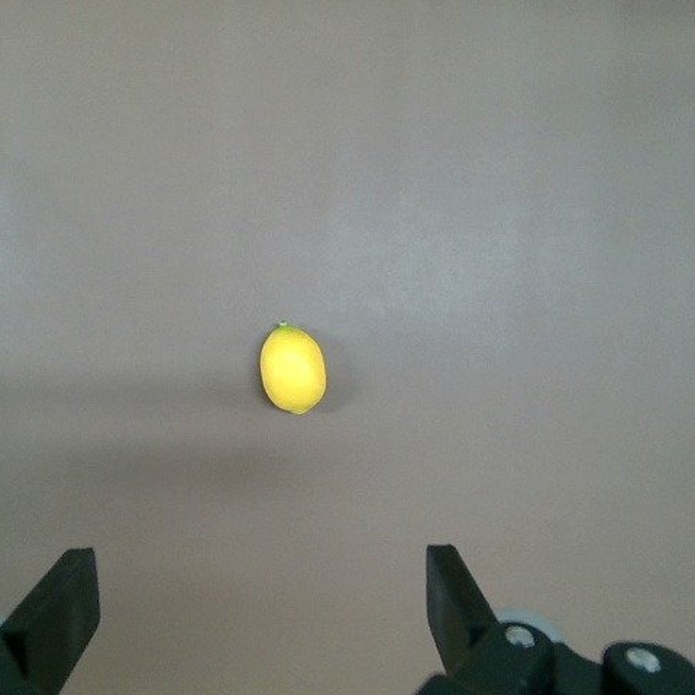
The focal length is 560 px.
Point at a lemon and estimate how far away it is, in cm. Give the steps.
Position in the image: (291, 355)
Edges: (293, 326), (293, 413)
Size in the image = 413 − 326 = 87 px
True size ≈ 8.4 cm
Depth = focal length × true size ÷ size in the image = 560 × 8.4 ÷ 87 = 54.1 cm
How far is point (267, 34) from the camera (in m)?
0.565
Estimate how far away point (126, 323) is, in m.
0.587
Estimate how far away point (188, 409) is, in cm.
59.0
